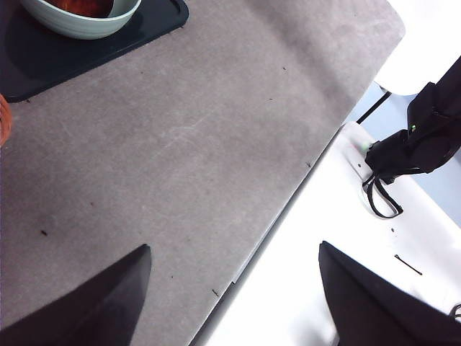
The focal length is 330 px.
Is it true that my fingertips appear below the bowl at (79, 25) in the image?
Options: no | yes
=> yes
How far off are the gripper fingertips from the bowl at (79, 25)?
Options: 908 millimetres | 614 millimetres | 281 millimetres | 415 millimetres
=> 281 millimetres
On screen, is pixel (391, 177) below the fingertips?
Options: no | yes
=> no
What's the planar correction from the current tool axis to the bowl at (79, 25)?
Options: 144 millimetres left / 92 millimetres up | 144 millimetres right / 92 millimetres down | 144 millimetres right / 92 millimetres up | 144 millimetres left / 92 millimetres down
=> 144 millimetres left / 92 millimetres up
